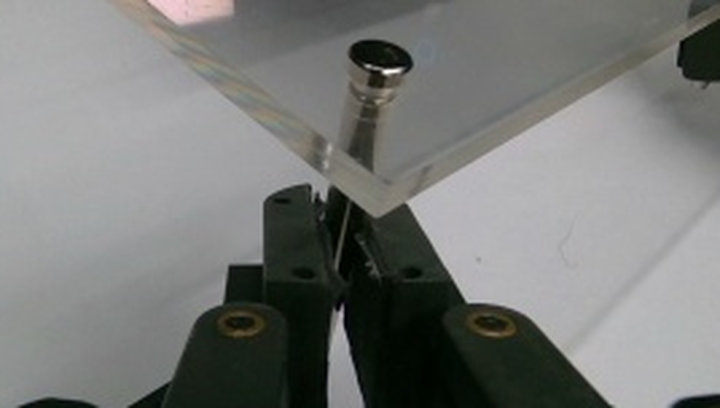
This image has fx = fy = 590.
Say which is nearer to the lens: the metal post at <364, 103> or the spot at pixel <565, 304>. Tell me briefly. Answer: The metal post at <364, 103> is closer.
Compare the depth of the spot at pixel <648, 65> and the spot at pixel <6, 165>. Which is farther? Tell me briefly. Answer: The spot at pixel <648, 65>, it's more distant.
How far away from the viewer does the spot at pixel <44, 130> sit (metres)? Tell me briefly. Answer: Its depth is about 0.144 metres.
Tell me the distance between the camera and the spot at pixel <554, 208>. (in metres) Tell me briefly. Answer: That's 0.200 metres.
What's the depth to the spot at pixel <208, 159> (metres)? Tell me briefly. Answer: It's roughly 0.158 metres from the lens.
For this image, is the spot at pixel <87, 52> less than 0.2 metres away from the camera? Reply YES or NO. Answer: YES
